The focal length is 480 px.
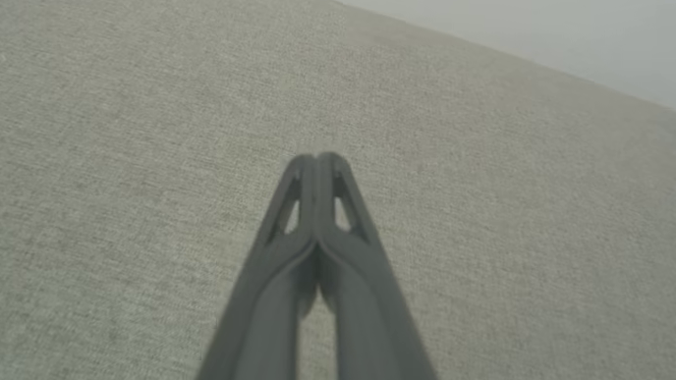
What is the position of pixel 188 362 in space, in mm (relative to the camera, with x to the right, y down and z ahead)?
(-55, 64, 185)

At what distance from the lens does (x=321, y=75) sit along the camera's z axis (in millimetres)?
333

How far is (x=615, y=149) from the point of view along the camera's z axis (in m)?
0.37

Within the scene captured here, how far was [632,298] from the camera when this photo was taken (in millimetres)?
261

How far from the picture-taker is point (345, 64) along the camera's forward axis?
35.4cm

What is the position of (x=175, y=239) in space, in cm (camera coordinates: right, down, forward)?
(-7.1, 2.1, 21.4)

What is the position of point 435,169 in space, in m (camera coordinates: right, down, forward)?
(0.060, -0.013, 0.291)

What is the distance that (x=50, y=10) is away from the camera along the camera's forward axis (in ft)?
1.01

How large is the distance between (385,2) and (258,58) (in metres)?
0.38

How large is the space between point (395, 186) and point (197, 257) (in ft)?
0.38

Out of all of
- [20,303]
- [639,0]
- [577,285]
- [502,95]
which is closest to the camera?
[20,303]

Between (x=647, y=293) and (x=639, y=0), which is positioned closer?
(x=647, y=293)

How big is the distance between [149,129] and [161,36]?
0.10 metres

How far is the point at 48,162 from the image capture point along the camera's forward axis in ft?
0.73

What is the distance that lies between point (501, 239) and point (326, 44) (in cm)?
20.3

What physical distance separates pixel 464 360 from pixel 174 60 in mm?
238

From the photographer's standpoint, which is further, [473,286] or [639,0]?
[639,0]

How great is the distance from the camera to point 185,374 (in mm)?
183

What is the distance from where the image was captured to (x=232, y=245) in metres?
0.22

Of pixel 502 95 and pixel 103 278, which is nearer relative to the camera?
pixel 103 278

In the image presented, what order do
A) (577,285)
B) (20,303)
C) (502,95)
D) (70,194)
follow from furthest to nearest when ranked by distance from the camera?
(502,95) → (577,285) → (70,194) → (20,303)

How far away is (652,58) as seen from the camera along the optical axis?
2.126ft

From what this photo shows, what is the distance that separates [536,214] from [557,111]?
148mm
